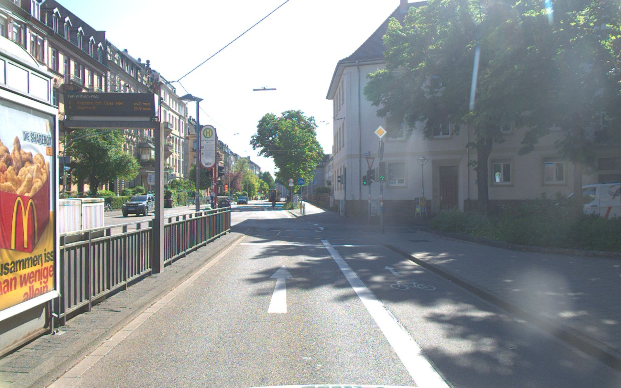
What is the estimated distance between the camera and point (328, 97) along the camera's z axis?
4784 cm

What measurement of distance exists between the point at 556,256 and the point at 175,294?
8249 millimetres

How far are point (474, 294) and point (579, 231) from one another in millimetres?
5082

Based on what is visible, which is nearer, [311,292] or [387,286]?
[311,292]

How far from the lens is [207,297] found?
26.1ft

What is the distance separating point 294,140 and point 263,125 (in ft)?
40.0

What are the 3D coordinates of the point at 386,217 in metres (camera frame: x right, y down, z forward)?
(4.64, 1.65, 34.31)

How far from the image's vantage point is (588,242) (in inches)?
466

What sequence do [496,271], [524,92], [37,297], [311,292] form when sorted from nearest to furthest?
[37,297]
[311,292]
[496,271]
[524,92]

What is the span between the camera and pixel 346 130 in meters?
36.6

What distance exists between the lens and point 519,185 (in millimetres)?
32024

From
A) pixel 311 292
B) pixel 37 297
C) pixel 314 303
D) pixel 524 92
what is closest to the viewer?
pixel 37 297

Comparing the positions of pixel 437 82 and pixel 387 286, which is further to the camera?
pixel 437 82

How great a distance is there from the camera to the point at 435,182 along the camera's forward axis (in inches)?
1367

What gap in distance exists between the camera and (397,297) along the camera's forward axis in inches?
315

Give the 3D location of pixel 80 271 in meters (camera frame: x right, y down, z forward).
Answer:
(-2.78, 0.90, 6.16)

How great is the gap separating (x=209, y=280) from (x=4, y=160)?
5575 mm

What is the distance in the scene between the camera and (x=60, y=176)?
539 cm

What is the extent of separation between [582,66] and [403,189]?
18.1m

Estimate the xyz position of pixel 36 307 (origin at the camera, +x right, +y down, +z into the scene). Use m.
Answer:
(-2.59, 1.03, 4.86)

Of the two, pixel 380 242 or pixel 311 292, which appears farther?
pixel 380 242

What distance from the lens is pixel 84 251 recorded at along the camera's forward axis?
6.24 metres

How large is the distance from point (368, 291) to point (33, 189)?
535cm
